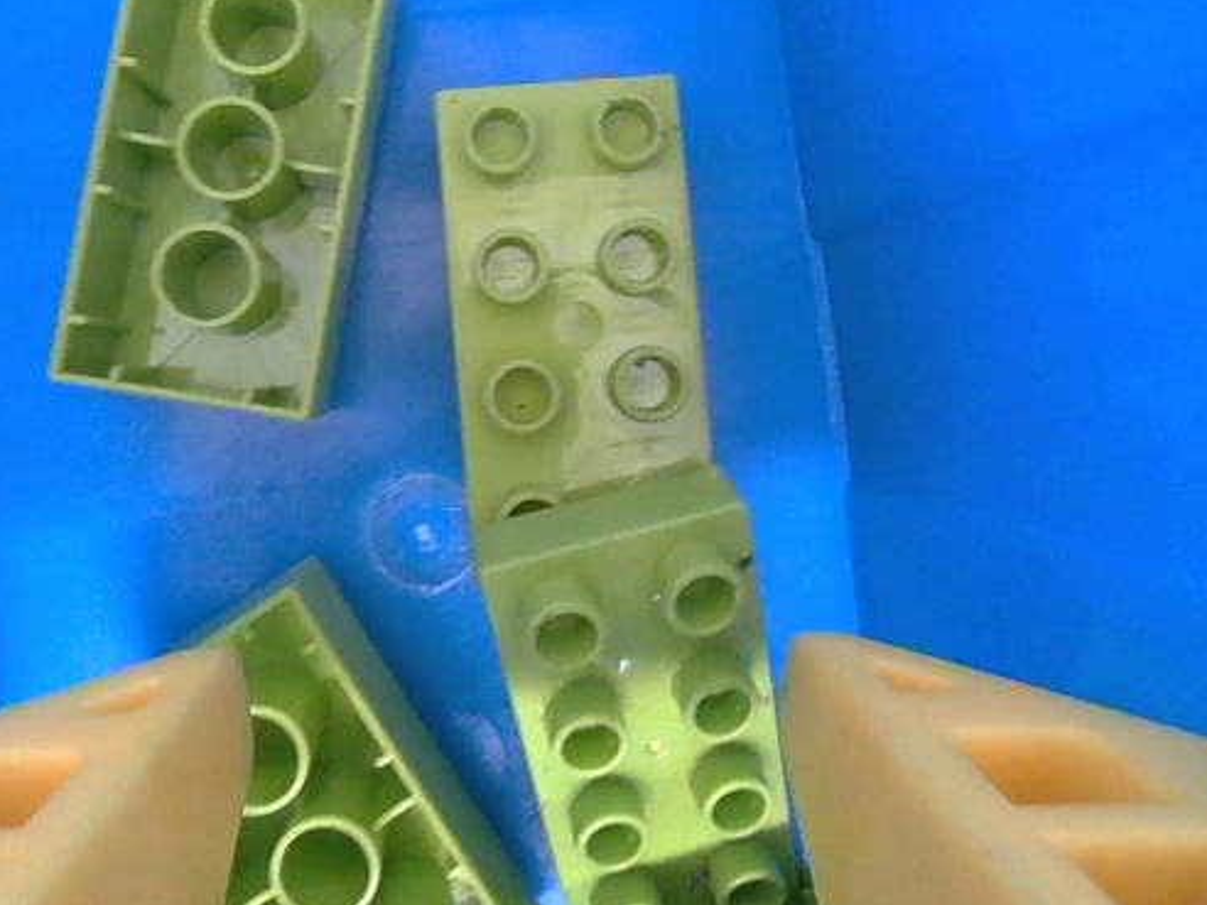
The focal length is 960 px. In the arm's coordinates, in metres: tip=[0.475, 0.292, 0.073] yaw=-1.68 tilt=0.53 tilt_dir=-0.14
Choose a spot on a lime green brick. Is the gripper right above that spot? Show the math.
Lime green brick: at (361, 820)
Spot straight below the gripper: (511, 645)
Offset right in the image ≈ -0.018 m
Offset up in the image ≈ -0.021 m
Image right, in the arm's axes = (cos(yaw), sin(yaw)) = (cos(-1.68), sin(-1.68)) = (-0.109, -0.994)
Image up, in the arm's axes = (-sin(yaw), cos(yaw)) = (0.994, -0.109)
Move = offset right × image right + offset up × image up = -0.018 × (-0.109, -0.994) + (-0.021) × (0.994, -0.109) = (-0.019, 0.020) m
Target = tip + move = (0.475, 0.292) + (-0.019, 0.020) = (0.456, 0.312) m
Distance to move = √((-0.019)² + 0.020²) = 0.028 m
Lined up (within 0.02 m)? 0.028 ≥ 0.02, so no
